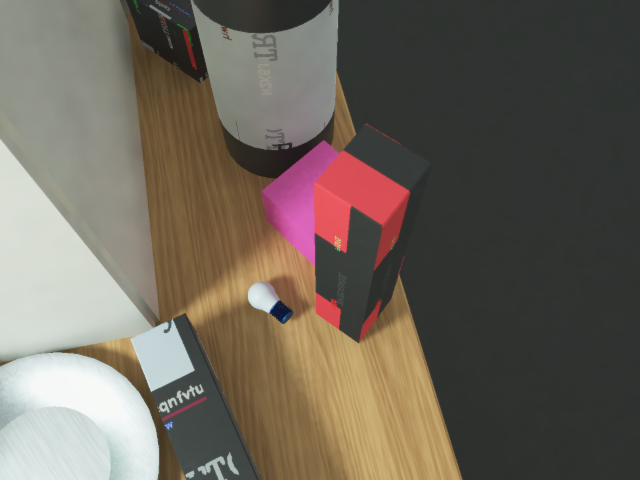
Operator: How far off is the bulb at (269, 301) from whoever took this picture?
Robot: 42.4 centimeters
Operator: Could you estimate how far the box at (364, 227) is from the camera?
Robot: 27.7 centimeters
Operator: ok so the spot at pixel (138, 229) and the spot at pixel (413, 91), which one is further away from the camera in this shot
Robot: the spot at pixel (413, 91)
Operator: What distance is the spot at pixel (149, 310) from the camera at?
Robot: 41.3 centimeters
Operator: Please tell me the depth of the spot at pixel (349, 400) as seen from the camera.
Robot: 41.3 centimeters
